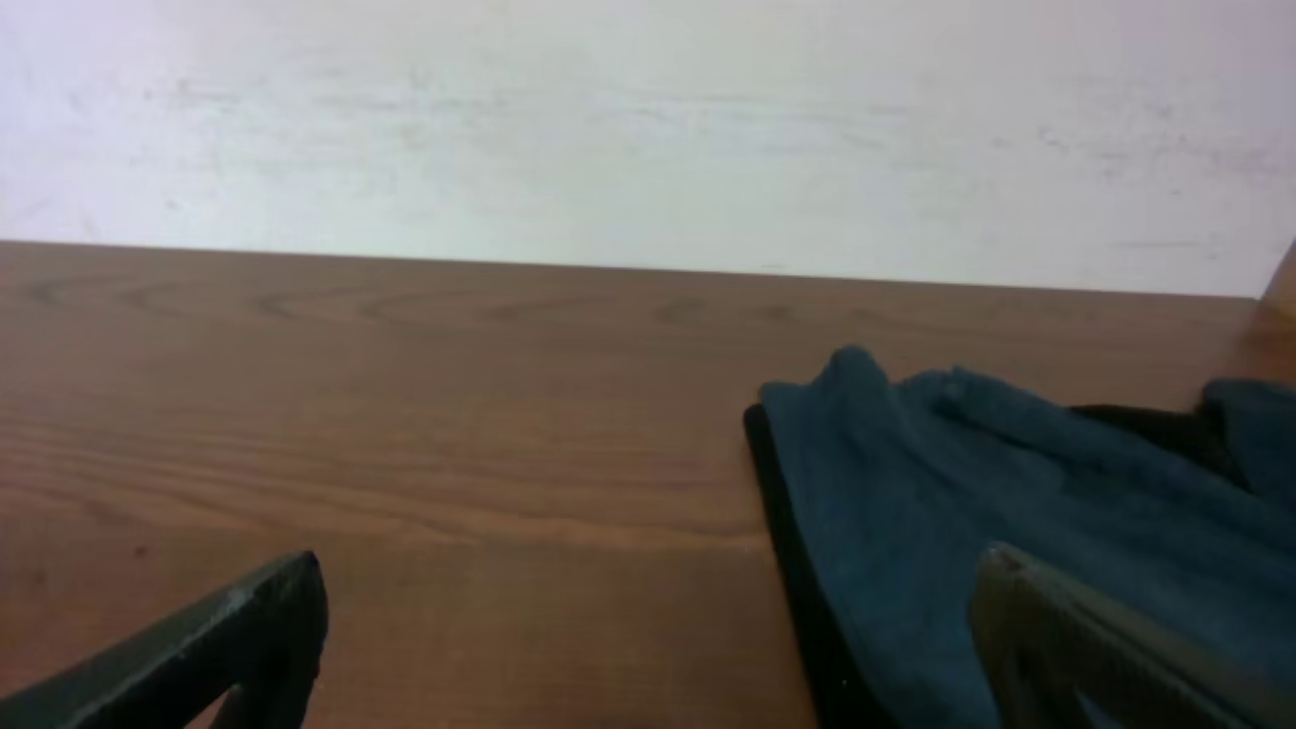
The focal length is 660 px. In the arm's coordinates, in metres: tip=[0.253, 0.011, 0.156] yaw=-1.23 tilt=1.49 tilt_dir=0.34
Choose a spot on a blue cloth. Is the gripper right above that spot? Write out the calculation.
Blue cloth: pixel (938, 464)
Where the gripper would land: below the picture
Gap right in the picture ≈ 0.162 m
Gap up in the picture ≈ 0.218 m
Picture right, in the arm's axes = (cos(yaw), sin(yaw)) = (cos(-1.23), sin(-1.23)) = (0.334, -0.942)
Picture up, in the arm's axes = (-sin(yaw), cos(yaw)) = (0.942, 0.334)
Move = gap right × picture right + gap up × picture up = 0.162 × (0.334, -0.942) + 0.218 × (0.942, 0.334) = (0.259, -0.080) m
Goal = tip + move = (0.253, 0.011) + (0.259, -0.080) = (0.512, -0.069) m
Length of the move = √(0.259² + (-0.080)²) = 0.271 m
Lined up (within 0.02 m)? 0.271 ≥ 0.02, so no
